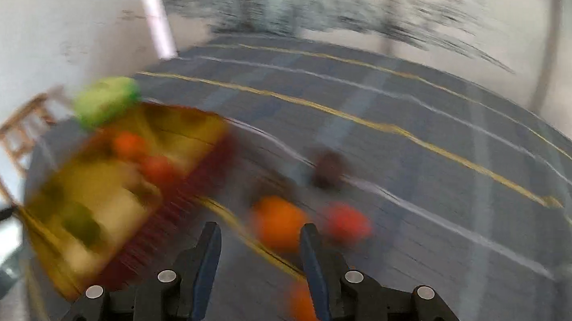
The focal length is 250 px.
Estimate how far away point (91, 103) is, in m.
0.377
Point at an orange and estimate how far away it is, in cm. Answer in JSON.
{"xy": [278, 221], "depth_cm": 18.0}
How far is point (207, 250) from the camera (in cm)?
9.5
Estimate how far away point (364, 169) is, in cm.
24.6
